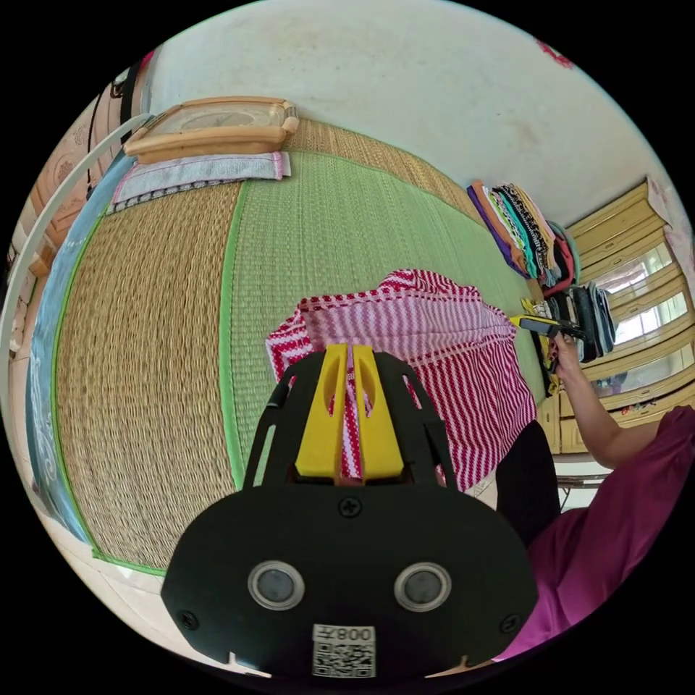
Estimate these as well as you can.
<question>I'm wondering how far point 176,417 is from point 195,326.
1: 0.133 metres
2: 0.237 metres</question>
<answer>1</answer>
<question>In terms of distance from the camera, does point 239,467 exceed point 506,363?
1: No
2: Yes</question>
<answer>1</answer>
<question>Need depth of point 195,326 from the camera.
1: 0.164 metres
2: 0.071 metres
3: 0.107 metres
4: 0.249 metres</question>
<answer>4</answer>
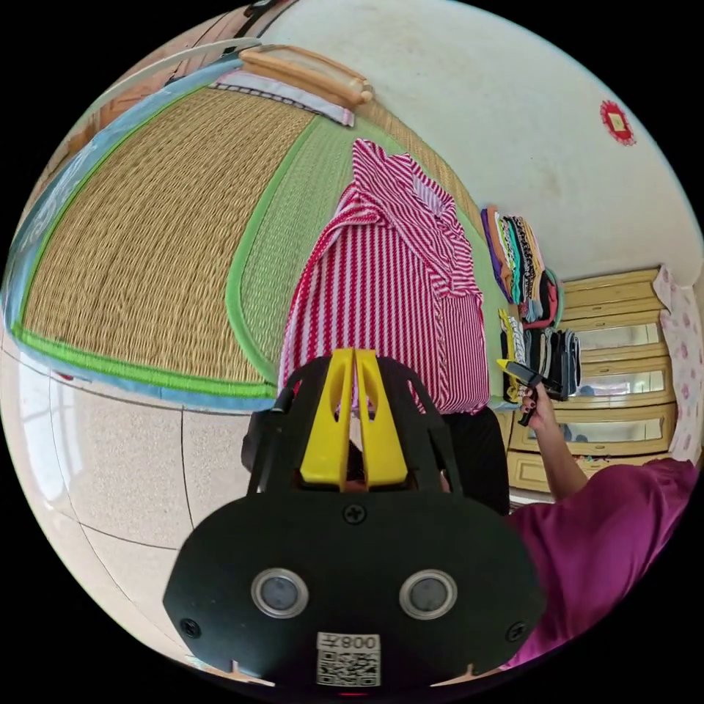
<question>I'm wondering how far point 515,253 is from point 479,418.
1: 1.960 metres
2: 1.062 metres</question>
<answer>2</answer>
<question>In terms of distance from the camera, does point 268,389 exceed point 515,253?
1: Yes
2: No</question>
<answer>2</answer>
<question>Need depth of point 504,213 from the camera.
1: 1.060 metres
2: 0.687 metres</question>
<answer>1</answer>
